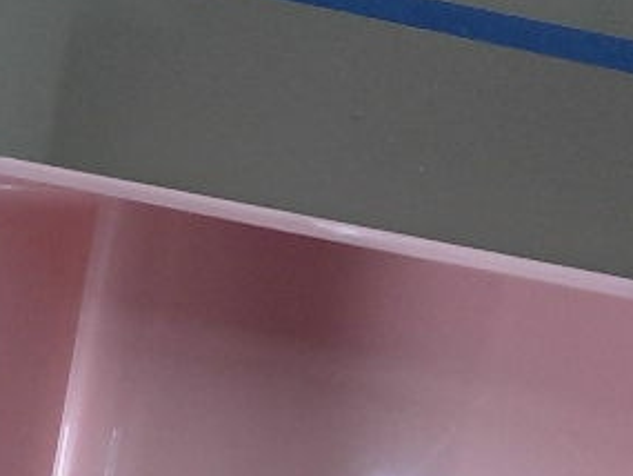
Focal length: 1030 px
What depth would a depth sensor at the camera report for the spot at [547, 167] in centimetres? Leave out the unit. 33.4
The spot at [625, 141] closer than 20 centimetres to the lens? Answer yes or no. no
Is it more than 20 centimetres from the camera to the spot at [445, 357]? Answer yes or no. yes
